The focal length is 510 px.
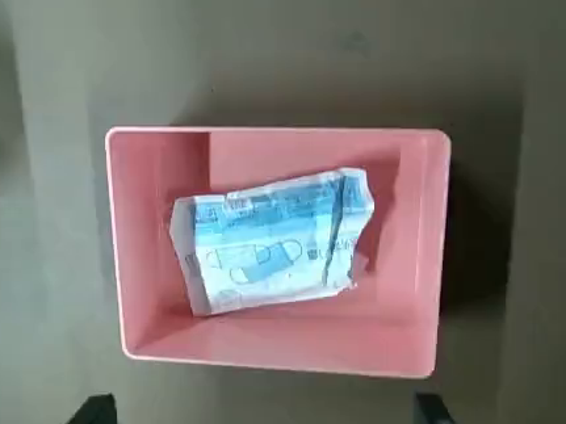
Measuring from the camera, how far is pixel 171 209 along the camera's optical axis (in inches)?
23.29

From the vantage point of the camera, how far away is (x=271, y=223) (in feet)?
1.86

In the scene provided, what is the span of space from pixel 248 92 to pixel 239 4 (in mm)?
92

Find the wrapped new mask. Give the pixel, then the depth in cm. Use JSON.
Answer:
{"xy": [276, 242], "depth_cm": 57.0}

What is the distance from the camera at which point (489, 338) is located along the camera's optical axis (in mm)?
575

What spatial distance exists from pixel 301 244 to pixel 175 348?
178 mm

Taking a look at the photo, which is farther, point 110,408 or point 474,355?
point 474,355

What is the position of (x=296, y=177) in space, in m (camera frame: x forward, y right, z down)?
(0.576, 0.015, -0.038)

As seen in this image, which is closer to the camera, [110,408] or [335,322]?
[110,408]

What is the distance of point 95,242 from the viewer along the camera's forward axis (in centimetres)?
63.0

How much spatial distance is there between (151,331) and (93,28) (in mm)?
350

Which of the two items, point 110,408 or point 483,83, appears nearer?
point 110,408

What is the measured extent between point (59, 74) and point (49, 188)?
13.7 centimetres

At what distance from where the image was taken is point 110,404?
13.8cm

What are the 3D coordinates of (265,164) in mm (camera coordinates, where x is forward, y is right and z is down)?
(580, -19, -53)

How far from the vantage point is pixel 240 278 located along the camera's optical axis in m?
0.59

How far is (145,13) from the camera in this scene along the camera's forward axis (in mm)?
563

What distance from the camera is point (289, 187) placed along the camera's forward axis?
0.56m
